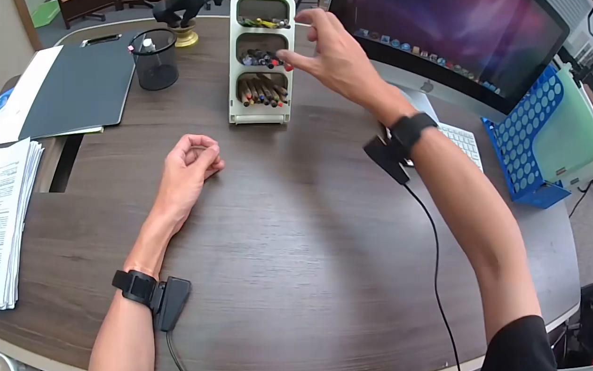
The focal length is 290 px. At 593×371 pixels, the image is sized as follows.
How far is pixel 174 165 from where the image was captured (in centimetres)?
35.0

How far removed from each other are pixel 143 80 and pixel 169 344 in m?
0.49

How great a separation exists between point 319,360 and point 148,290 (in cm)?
24.8

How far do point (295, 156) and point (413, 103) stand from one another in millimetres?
368

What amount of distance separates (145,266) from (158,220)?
5.8 centimetres

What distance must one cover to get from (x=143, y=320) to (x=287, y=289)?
193 mm

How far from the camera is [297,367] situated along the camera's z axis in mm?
332

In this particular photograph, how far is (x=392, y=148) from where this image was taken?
36.7cm

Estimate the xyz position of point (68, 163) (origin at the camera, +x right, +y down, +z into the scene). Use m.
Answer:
(-0.448, -0.060, 0.445)

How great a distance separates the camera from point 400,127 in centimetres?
31.8

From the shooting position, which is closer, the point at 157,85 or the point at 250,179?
the point at 250,179

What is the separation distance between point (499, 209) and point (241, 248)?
0.33 metres

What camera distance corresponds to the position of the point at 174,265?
13.63 inches

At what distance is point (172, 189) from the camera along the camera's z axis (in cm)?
33.5

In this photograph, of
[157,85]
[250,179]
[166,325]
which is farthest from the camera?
[157,85]

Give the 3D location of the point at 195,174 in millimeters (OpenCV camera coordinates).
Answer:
(-129, -16, 354)

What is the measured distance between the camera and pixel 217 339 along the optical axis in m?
0.32

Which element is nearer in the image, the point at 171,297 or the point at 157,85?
the point at 171,297

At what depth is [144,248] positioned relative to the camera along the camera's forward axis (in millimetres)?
301

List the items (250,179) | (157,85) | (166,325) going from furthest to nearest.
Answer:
(157,85) → (250,179) → (166,325)

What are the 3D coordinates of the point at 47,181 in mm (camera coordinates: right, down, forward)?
(-462, -26, 395)

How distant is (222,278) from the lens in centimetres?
35.4
